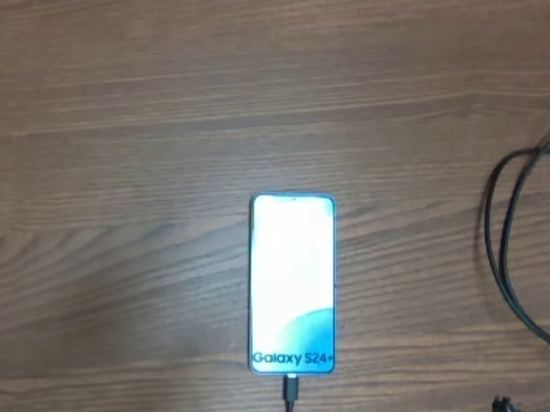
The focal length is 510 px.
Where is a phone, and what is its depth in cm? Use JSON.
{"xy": [293, 216], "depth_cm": 45.0}
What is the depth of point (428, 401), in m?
0.451
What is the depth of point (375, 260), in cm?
46.0
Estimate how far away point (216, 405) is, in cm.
43.7
